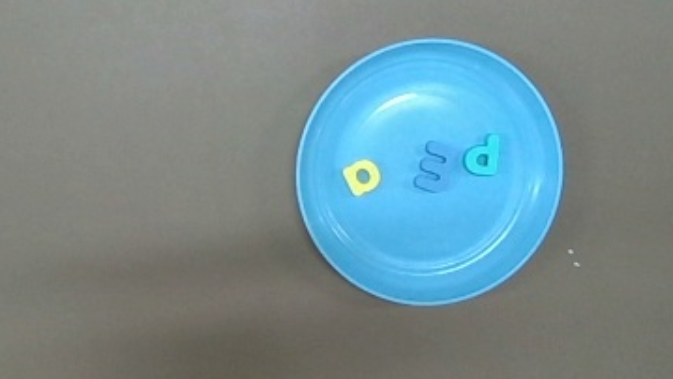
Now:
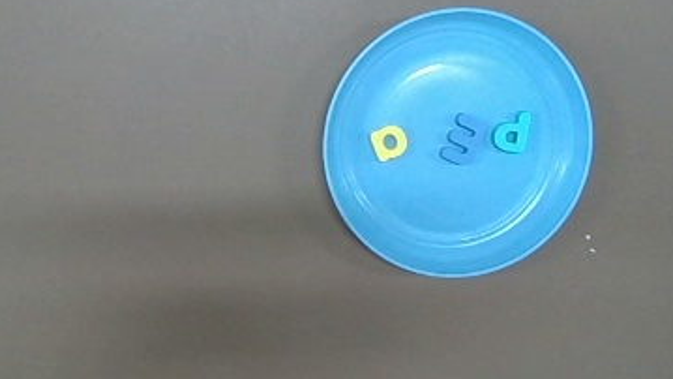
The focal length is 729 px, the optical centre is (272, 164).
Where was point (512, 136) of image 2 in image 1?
[483, 158]
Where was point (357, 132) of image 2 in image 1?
[329, 169]
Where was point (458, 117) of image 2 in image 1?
[428, 145]
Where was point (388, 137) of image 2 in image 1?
[361, 172]
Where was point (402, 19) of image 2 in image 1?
[362, 55]
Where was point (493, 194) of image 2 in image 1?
[471, 217]
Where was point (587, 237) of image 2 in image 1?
[569, 251]
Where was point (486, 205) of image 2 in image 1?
[464, 229]
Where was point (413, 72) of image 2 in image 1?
[379, 105]
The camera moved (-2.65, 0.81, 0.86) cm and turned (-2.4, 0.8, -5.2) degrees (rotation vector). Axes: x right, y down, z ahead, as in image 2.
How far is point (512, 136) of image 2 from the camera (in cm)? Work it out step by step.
Same point in image 1: (483, 158)
Lens distortion: small
Without the rotation = (483, 158) rotated by (2.4, -0.8, 5.2) degrees = (473, 146)
Disparity in x = 473 - 512 = -39 px
Pixels from centre = 473 - 272 = 201 px
Depth = (focal length * move right - pixels from centre * move ahead) / disparity = (729 * (-2.65) - 201 * 0.86) / (-39) = (-1931.85 - 172.86) / (-39) = -2104.71 / (-39) = 54.0 cm
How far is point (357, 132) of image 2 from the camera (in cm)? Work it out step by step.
Same point in image 1: (329, 169)
Lens distortion: small
Without the rotation = (329, 169) rotated by (2.4, -0.8, 5.2) degrees = (320, 143)
Disparity in x = 320 - 357 = -37 px
Pixels from centre = 320 - 272 = 48 px
Depth = (focal length * move right - pixels from centre * move ahead) / disparity = (729 * (-2.65) - 48 * 0.86) / (-37) = (-1931.85 - 41.28) / (-37) = -1973.13 / (-37) = 53.3 cm
